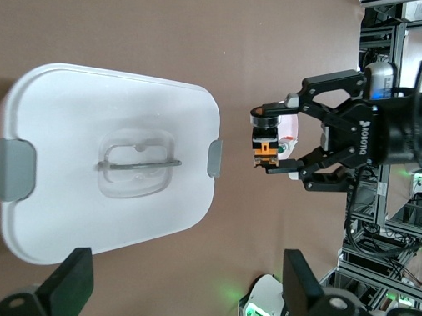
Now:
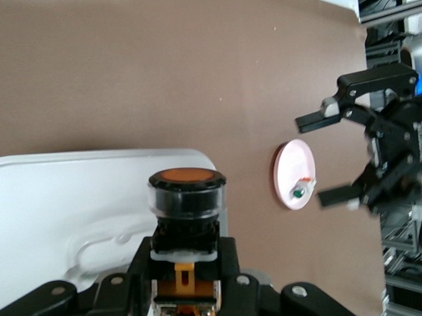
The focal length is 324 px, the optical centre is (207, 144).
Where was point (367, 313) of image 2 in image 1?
[322, 264]
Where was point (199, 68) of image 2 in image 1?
[209, 21]
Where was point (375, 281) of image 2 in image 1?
[335, 240]
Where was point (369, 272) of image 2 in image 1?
[331, 231]
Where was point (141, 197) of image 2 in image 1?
[157, 117]
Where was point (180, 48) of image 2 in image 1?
[195, 0]
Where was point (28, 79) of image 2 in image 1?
[65, 6]
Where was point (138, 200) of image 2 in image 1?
[154, 119]
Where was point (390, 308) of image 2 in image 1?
[344, 265]
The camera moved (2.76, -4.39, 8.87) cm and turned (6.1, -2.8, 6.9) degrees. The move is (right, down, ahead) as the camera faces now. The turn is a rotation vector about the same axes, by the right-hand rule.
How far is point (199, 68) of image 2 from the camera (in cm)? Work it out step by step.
Match in image 1: (209, 21)
Lens distortion: small
With the camera's turn undone = (209, 21) rotated by (-6.1, 2.8, -6.9) degrees = (212, 59)
Shift in x = 212 - 199 = 13 px
Pixels from centre = 212 - 207 = 5 px
Depth = (focal length * move right - pixels from centre * move ahead) / shift = (324 * 2.76 - 5 * 8.87) / 13 = (894.24 - 44.35) / 13 = 849.89 / 13 = 65.4 cm
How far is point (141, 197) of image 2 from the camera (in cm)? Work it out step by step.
Match in image 1: (157, 117)
Lens distortion: small
With the camera's turn undone = (157, 117) rotated by (-6.1, 2.8, -6.9) degrees = (172, 157)
Shift in y = 157 - 197 = -40 px
Pixels from centre = 157 - 144 = 13 px
Depth = (focal length * move down - pixels from centre * move ahead) / shift = (324 * (-4.39) - 13 * 8.87) / (-40) = (-1422.36 - 115.31) / (-40) = -1537.67 / (-40) = 38.4 cm
